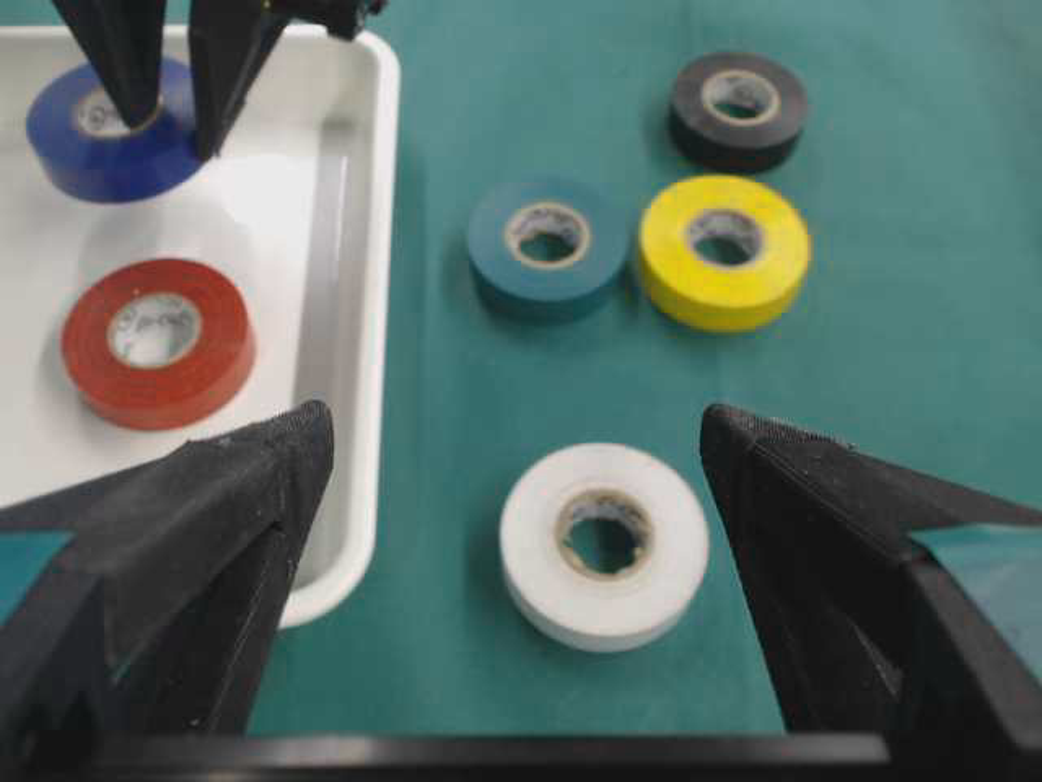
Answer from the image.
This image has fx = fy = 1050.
How wide does the hand have to open to take the white roll at <588, 610>?
7.6 centimeters
From this photo, how wide is the yellow roll at <713, 297>?
7.4 centimeters
How much jaw opening does the black roll at <746, 137> require?
6.5 centimeters
What width must the gripper clear to close on the teal tape roll at <523, 284>?
7.0 centimeters
Straight-line distance, the white roll at <588, 610> to the teal tape roll at <523, 284>?
14.8 centimeters
